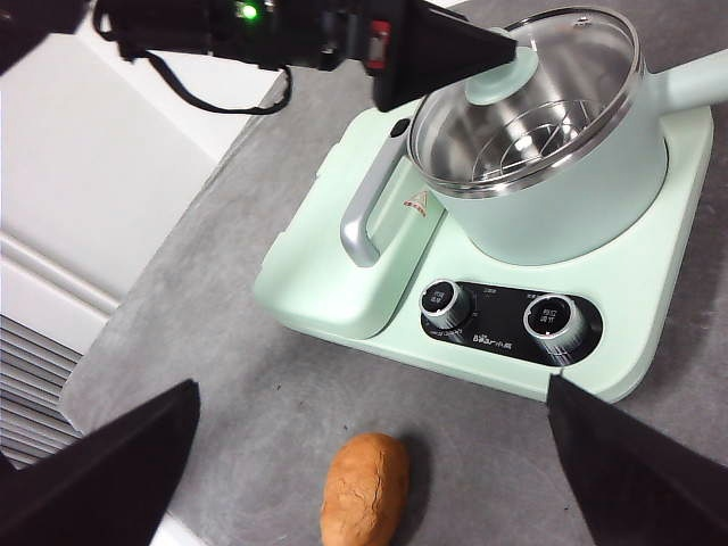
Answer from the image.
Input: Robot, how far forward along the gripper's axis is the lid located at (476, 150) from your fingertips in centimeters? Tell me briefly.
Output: 27.1 centimetres from the fingertips.
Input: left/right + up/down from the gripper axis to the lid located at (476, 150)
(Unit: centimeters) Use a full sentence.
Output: Move 7.4 centimetres right and 2.0 centimetres up to align with the lid located at (476, 150).
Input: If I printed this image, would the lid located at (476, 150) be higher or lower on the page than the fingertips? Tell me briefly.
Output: The lid located at (476, 150) is higher in the image.
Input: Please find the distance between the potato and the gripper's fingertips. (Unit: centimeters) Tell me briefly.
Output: Around 26.5 centimetres, I'd say.
